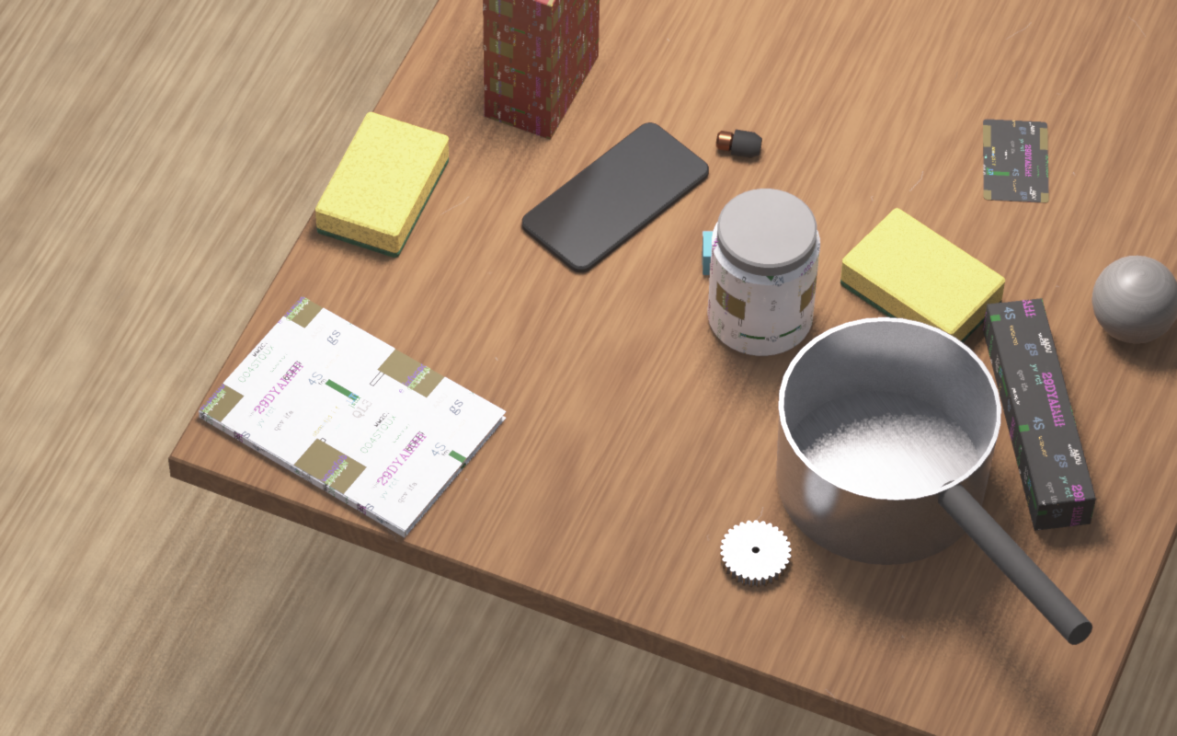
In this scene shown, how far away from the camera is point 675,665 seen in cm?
380.2

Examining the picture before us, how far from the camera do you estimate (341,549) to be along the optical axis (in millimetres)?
3875

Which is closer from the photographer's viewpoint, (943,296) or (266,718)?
(943,296)

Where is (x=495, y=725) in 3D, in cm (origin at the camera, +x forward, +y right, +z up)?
(376.0, -9.0, -34.3)

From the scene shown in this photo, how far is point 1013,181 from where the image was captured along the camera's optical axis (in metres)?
3.25

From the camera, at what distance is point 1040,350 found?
3.11 m

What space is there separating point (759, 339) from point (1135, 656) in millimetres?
856

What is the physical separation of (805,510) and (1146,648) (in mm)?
902

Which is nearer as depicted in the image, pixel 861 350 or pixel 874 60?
pixel 861 350

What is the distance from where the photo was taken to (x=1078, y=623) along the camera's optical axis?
285.4 cm

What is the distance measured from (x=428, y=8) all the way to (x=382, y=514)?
4.415 ft

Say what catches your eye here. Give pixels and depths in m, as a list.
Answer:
- sponge (920,277): 3.151 m

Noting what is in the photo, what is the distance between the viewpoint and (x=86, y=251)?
4.09 meters

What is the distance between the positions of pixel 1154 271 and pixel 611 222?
17.47 inches

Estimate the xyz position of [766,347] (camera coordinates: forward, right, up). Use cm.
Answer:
(312.8, 14.2, 1.7)

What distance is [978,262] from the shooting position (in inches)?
124.43

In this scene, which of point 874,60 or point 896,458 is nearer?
point 896,458

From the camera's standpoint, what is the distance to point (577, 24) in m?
3.23
